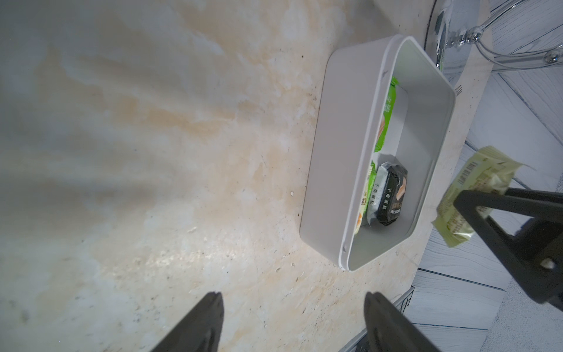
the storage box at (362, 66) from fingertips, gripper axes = 5.6 centimetres to the right, then 9.4 centimetres up, then 10.2 centimetres forward
